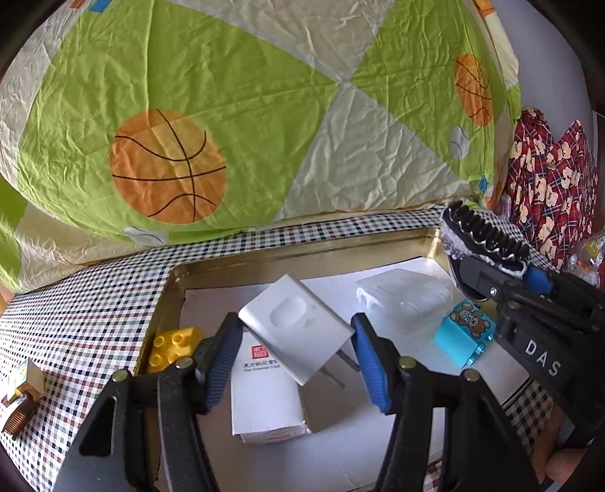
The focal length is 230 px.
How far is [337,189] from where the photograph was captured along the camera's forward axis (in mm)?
316

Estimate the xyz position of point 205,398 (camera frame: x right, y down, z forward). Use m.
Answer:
(-0.030, 0.047, 0.063)

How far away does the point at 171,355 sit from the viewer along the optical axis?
12.3 centimetres

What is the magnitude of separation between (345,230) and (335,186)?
6.6 cm

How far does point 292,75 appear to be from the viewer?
21.5 cm

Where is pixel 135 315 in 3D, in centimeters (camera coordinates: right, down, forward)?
(-18.3, 6.5, 21.4)

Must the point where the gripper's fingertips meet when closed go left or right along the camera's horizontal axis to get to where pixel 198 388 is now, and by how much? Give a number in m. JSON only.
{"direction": "left", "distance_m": 0.033}

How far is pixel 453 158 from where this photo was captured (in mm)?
327

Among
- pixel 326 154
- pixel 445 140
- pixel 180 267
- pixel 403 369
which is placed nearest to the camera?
pixel 403 369

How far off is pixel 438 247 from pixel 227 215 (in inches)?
10.48

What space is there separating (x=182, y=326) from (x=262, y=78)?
11.13 inches

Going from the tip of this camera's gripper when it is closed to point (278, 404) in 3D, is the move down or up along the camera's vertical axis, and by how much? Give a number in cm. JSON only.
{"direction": "down", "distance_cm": 4.7}

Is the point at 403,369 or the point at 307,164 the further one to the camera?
the point at 307,164

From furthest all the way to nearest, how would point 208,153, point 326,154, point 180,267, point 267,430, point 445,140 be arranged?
point 445,140 > point 326,154 > point 208,153 > point 180,267 > point 267,430

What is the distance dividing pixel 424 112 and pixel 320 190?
0.737 feet

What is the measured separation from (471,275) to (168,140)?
1.057 feet

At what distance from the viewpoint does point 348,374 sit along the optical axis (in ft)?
0.49

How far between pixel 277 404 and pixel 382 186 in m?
0.33

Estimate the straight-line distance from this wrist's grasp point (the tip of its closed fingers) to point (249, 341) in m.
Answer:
0.04

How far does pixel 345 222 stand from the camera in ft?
1.14

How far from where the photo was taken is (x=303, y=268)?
229mm

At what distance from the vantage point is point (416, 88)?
248 millimetres

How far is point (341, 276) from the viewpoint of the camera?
0.780 ft

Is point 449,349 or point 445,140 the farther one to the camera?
point 445,140

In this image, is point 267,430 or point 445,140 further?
point 445,140

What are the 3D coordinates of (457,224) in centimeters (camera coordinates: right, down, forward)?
(10.6, -2.3, 12.3)

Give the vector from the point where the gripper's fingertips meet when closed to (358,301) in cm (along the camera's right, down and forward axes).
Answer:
(5.8, 0.4, 7.4)
